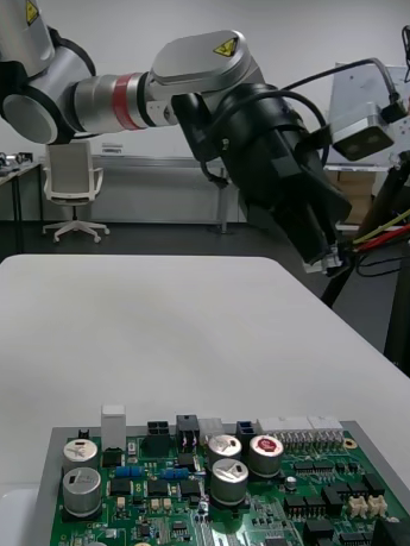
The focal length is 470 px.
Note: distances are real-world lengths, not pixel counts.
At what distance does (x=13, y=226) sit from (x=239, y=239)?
248.5cm

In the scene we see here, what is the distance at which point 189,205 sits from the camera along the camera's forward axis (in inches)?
216.35

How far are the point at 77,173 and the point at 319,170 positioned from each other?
425.6cm

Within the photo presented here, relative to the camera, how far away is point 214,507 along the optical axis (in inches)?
8.72

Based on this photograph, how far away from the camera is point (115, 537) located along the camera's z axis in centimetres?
19.9

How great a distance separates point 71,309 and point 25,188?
15.319 ft

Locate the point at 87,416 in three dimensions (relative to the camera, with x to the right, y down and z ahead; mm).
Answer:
(-137, 167, 525)

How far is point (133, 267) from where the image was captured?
46.35 inches

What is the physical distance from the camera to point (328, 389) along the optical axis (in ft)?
2.09

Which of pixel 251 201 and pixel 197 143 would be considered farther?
pixel 197 143

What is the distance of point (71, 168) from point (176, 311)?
12.583ft

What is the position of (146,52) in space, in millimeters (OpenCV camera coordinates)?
(-604, -2259, 4914)

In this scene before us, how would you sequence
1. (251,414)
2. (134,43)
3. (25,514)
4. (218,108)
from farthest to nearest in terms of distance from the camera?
1. (134,43)
2. (251,414)
3. (218,108)
4. (25,514)

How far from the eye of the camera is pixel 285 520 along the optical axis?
218 mm

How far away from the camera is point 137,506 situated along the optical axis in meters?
0.22

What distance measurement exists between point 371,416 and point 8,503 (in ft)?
1.50

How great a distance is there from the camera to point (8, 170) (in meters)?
3.69

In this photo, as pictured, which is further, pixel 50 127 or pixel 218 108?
pixel 50 127

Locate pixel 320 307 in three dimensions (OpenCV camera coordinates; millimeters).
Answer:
(230, 70, 958)

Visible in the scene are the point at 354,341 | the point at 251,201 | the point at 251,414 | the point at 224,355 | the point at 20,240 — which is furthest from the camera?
the point at 20,240

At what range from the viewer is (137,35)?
486.1cm

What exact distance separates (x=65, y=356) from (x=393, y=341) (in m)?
0.74

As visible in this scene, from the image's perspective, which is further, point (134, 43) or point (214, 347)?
point (134, 43)
